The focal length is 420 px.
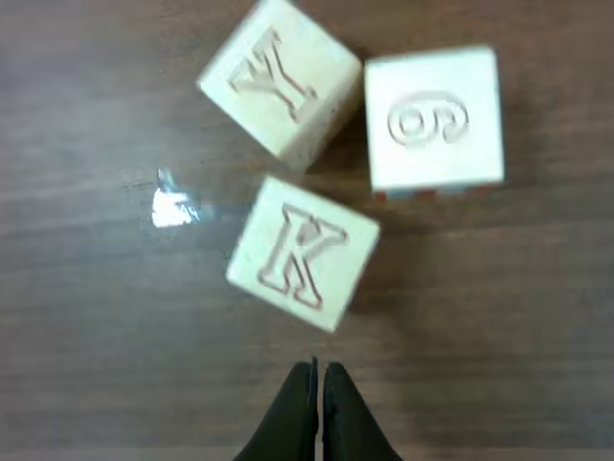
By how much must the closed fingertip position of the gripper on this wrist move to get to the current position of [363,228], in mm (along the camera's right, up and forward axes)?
(10, 35, 1)

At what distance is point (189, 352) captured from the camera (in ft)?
0.450

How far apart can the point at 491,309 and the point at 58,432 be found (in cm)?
15.1

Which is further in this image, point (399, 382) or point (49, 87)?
point (49, 87)

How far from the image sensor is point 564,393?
11.5cm

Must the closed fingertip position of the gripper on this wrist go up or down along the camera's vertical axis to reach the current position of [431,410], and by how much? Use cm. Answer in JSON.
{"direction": "down", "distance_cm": 1.9}

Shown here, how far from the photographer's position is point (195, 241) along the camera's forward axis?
0.137 metres

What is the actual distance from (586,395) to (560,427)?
0.038 feet

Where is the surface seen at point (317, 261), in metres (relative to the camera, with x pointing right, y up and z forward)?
(0.003, -0.007, 0.098)

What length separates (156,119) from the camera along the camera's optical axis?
0.457ft

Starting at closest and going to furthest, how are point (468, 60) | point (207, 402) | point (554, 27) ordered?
1. point (468, 60)
2. point (554, 27)
3. point (207, 402)

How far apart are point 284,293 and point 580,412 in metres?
0.091

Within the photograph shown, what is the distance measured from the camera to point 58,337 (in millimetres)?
147

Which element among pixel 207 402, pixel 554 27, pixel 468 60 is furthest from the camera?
pixel 207 402

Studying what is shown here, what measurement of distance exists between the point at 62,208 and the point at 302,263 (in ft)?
0.323

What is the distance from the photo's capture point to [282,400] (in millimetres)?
73

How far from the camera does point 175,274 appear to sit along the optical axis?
138mm

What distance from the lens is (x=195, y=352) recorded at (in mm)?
137

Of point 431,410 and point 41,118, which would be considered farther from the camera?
point 41,118

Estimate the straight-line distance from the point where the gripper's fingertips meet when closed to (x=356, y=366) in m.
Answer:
0.035

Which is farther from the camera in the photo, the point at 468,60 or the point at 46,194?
the point at 46,194

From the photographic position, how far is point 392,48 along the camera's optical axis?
0.407 feet

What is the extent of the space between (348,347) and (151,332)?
0.066 metres

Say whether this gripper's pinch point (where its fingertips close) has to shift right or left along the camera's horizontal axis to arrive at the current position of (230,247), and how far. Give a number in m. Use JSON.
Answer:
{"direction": "left", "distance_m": 0.027}

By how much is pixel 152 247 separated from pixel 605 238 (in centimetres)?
13.8

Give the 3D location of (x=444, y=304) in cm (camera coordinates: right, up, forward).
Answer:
(4.1, -2.2, 12.1)

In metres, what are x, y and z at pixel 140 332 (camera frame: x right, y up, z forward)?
(-0.056, -0.034, 0.141)
